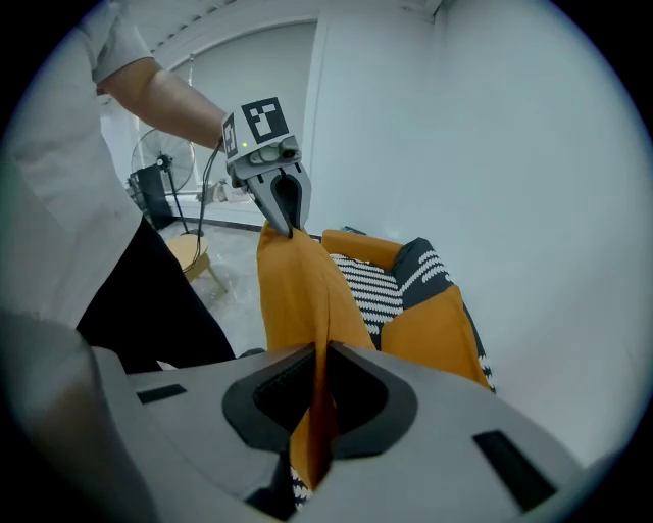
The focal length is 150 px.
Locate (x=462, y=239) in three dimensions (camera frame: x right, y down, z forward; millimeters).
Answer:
(654, -123, 603)

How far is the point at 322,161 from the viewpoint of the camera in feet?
4.390

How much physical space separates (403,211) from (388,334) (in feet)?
3.833

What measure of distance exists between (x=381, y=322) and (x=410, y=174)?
1347 mm

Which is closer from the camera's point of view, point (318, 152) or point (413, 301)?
point (413, 301)

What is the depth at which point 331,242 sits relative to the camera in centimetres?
108.0

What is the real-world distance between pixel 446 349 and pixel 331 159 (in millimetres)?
1624

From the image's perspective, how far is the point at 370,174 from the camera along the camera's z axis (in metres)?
1.325

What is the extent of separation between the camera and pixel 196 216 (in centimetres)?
180.8

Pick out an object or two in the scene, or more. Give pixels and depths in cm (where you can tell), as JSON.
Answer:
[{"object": "cloth", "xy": [319, 374]}, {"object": "small wooden stool", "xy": [189, 254], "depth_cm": 78.3}]

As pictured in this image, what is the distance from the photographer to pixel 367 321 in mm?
729

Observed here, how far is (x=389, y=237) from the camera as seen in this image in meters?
1.577

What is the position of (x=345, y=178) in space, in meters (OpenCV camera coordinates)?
(0.171, -0.854, 1.397)

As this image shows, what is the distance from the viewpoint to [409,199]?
1.235 metres

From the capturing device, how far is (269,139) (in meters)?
0.156

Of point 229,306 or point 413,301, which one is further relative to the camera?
point 229,306

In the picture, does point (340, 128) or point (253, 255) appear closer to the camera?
point (340, 128)

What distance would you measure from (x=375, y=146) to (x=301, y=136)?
713mm
